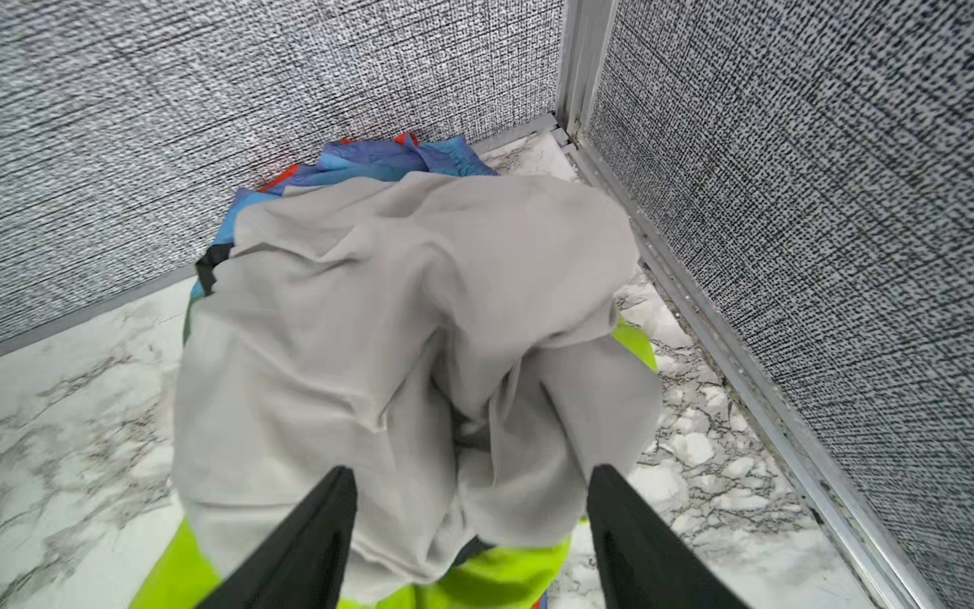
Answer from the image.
Input: Does the grey cloth located at 401,345 lie left or right of the jaws?
Output: My answer: left.
